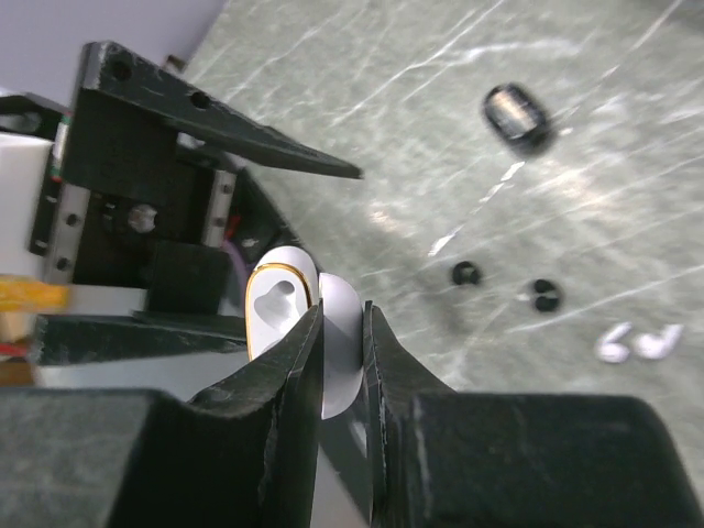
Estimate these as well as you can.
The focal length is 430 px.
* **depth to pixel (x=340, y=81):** 49.3 cm
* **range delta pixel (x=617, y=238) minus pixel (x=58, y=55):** -25.8 cm
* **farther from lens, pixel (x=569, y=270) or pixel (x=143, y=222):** pixel (x=569, y=270)
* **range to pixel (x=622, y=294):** 32.3 cm
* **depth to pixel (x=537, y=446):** 3.1 cm
